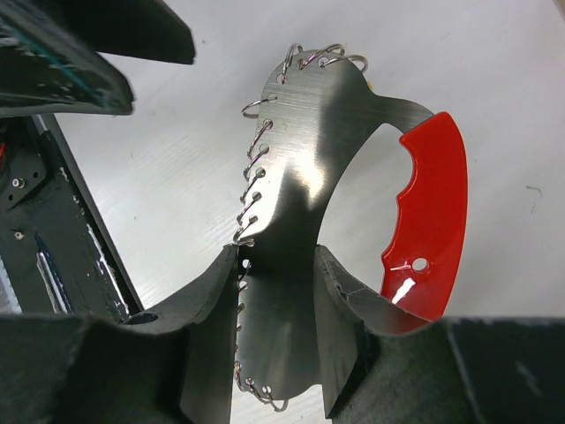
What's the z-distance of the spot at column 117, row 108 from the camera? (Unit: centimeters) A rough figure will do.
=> About 11 centimeters.
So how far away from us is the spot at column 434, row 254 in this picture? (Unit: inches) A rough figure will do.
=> About 5 inches.
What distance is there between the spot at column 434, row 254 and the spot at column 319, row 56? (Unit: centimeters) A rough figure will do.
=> About 9 centimeters.
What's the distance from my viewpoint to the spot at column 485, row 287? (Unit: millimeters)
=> About 224 millimeters.
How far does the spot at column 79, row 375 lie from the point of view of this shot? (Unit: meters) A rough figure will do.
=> About 0.04 meters.
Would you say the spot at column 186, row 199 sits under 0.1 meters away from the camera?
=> No.
